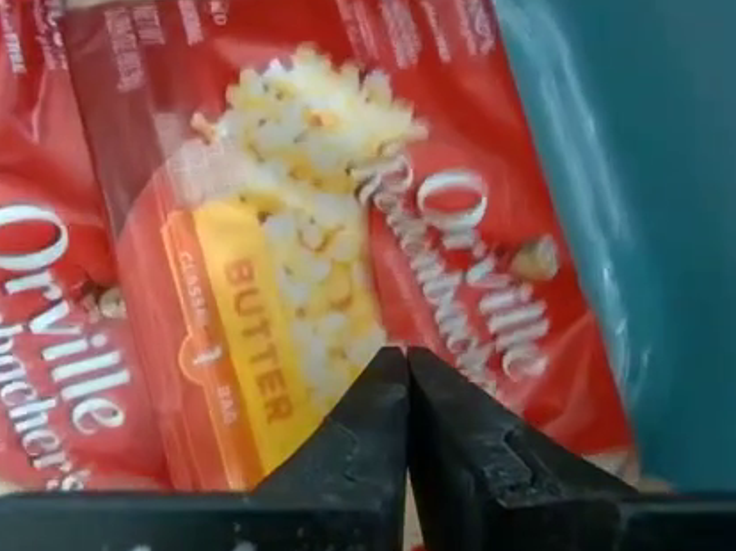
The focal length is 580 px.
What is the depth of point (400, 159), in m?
0.13
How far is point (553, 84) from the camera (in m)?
0.15
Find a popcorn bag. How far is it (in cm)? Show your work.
Pixel: (336, 223)
Opposite edges: (121, 280), (543, 182)
Size in the image = sqrt((543 - 121)^2 + (280 - 182)^2) = 433 px
Real size: about 10.0 cm
Depth = focal length * real size / size in the image = 580 * 10.0 / 433 = 13.4 cm
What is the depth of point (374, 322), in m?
0.13
